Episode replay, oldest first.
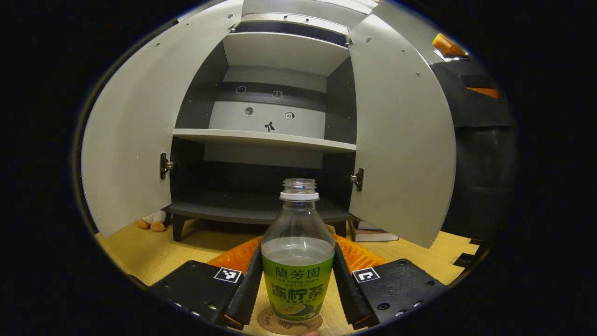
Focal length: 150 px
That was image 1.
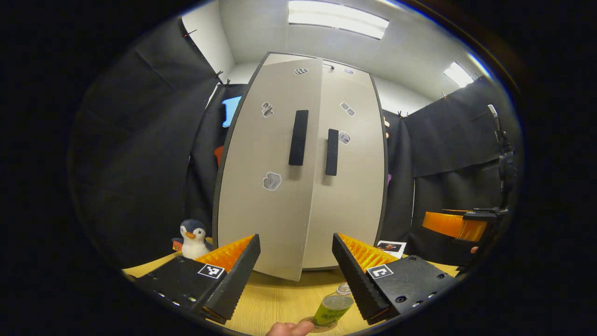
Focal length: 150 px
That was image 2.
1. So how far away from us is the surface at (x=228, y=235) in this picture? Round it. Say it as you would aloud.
Sixteen inches
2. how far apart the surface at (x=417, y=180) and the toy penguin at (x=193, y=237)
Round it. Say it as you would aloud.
Seventy-three inches
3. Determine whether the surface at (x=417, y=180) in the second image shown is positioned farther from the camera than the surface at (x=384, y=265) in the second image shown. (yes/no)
Yes
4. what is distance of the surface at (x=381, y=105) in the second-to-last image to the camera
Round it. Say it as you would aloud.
Eleven inches
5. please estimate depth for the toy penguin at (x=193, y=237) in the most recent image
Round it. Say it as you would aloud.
Nineteen inches
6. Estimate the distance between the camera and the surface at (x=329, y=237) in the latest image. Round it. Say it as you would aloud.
Eighteen inches
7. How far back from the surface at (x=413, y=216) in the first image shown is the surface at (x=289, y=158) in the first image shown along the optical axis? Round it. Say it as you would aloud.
Fifteen inches
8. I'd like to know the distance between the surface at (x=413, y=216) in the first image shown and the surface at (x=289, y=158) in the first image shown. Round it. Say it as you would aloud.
Eighteen inches
